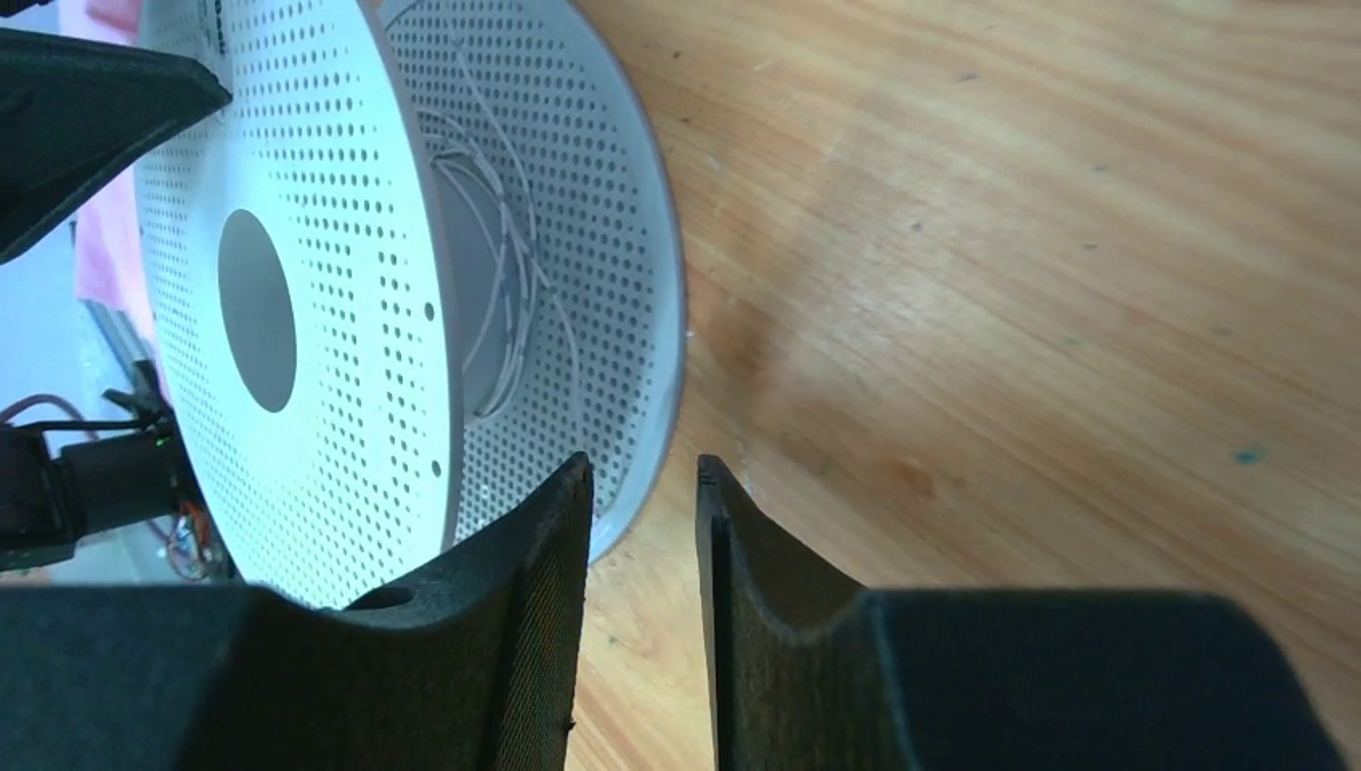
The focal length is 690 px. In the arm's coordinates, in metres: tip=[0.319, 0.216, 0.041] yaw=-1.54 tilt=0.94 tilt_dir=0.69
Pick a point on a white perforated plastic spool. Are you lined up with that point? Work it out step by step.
White perforated plastic spool: at (328, 474)
Going straight down, the gripper lands at: (724, 445)
Offset right in the picture ≈ -0.070 m
Offset up in the picture ≈ -0.006 m
Picture right, in the arm's axes = (cos(yaw), sin(yaw)) = (cos(-1.54), sin(-1.54)) = (0.031, -1.000)
Picture up, in the arm's axes = (-sin(yaw), cos(yaw)) = (1.000, 0.031)
Move = offset right × picture right + offset up × picture up = -0.070 × (0.031, -1.000) + (-0.006) × (1.000, 0.031) = (-0.008, 0.070) m
Target = tip + move = (0.319, 0.216) + (-0.008, 0.070) = (0.311, 0.286) m
Length of the move = √((-0.008)² + 0.070²) = 0.070 m
Lined up (within 0.02 m)? 0.070 ≥ 0.02, so no
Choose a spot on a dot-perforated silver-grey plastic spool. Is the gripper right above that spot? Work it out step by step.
Dot-perforated silver-grey plastic spool: at (541, 63)
Going straight down, the gripper lands at: (724, 445)
Offset right in the picture ≈ -0.058 m
Offset up in the picture ≈ 0.098 m
Picture right, in the arm's axes = (cos(yaw), sin(yaw)) = (cos(-1.54), sin(-1.54)) = (0.031, -1.000)
Picture up, in the arm's axes = (-sin(yaw), cos(yaw)) = (1.000, 0.031)
Move = offset right × picture right + offset up × picture up = -0.058 × (0.031, -1.000) + 0.098 × (1.000, 0.031) = (0.096, 0.061) m
Target = tip + move = (0.319, 0.216) + (0.096, 0.061) = (0.415, 0.277) m
Length of the move = √(0.096² + 0.061²) = 0.114 m
Lined up (within 0.02 m)? 0.114 ≥ 0.02, so no
